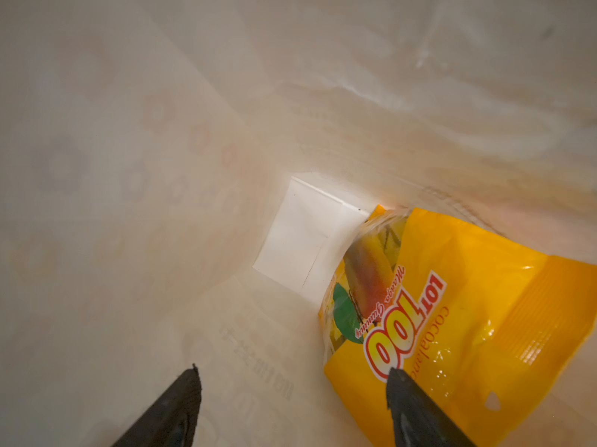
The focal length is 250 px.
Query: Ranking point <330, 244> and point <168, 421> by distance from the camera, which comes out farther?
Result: Point <330, 244>
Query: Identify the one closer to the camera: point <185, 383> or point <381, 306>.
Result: Point <185, 383>
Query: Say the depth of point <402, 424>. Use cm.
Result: 7.6 centimetres
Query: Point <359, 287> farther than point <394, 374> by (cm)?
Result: 11.1 centimetres
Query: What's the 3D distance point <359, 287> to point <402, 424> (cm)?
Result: 12.0 centimetres
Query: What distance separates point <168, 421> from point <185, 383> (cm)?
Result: 1.5 centimetres
